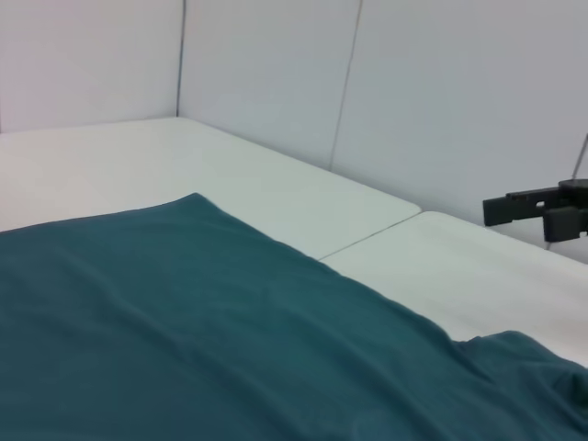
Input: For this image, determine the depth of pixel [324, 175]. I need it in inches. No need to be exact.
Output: 39 inches.
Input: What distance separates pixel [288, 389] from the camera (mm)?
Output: 437 millimeters.
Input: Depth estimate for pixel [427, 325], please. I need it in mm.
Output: 548 millimeters.
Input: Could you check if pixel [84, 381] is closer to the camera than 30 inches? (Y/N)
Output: Y.
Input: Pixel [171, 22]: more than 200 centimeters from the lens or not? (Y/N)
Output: N.
